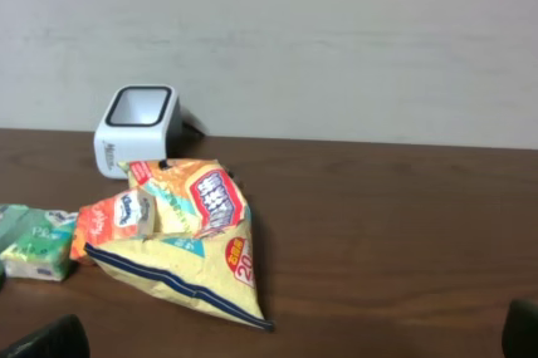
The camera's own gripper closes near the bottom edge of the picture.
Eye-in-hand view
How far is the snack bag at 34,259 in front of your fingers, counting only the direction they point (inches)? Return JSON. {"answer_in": 8}
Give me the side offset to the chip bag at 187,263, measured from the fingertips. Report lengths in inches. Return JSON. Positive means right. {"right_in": -3}
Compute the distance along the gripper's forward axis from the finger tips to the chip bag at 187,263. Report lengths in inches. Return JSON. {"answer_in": 6}
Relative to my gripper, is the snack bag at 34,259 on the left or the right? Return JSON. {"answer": "left"}
